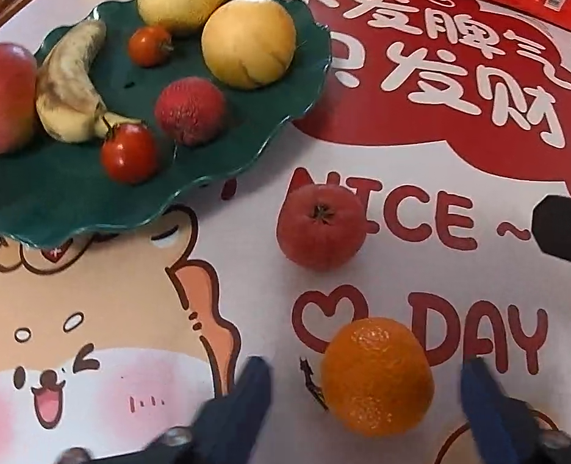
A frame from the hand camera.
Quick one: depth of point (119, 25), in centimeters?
approximately 24.5 cm

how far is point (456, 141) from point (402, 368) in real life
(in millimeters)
approximately 148 mm

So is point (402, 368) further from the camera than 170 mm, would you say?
no

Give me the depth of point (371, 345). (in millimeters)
approximately 105 mm

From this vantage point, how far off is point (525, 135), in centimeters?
approximately 20.3 cm

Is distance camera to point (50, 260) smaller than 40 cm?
yes

